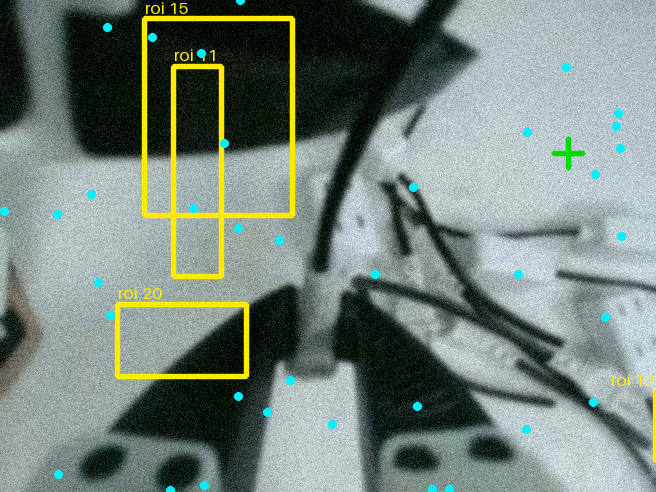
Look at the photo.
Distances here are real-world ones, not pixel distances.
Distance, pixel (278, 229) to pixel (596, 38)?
291 millimetres

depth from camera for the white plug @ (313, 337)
127 millimetres

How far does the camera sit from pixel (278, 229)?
244 millimetres

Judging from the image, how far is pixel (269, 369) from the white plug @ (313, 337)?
20 millimetres

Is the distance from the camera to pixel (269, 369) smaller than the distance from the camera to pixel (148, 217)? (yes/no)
yes

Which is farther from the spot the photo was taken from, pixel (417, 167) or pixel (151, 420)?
pixel (417, 167)

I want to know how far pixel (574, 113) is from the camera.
317 millimetres

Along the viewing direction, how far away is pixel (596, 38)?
351 millimetres

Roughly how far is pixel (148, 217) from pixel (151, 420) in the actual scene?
167 millimetres

